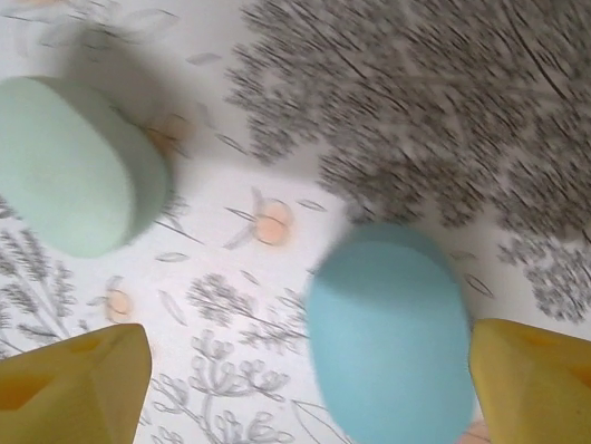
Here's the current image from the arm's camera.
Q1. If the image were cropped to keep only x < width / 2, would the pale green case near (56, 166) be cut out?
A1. no

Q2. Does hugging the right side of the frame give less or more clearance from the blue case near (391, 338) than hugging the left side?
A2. less

